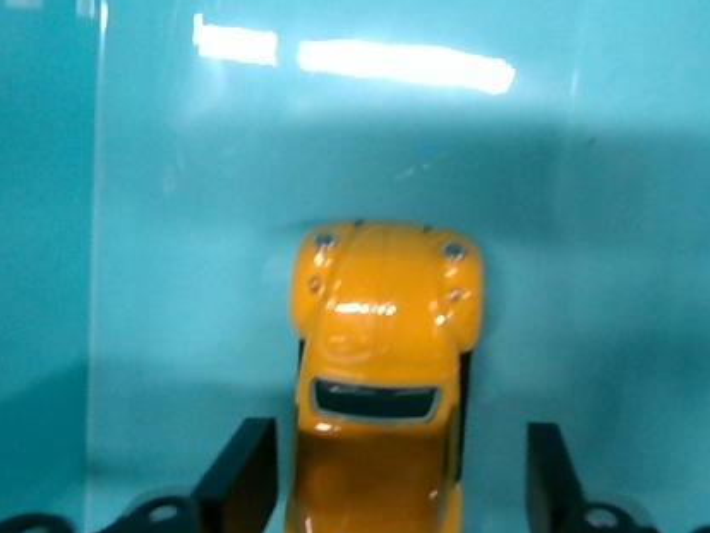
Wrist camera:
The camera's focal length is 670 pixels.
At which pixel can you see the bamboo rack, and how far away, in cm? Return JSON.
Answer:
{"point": null, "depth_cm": null}
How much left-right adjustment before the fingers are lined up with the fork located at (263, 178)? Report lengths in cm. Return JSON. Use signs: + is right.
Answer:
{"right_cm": null}
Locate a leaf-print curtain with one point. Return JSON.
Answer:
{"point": null}
Give a pixel on the tiny yellow beetle-shaped toy car, and its distance along the optical axis in cm. Return JSON.
Answer:
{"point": [378, 407], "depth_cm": 15.7}
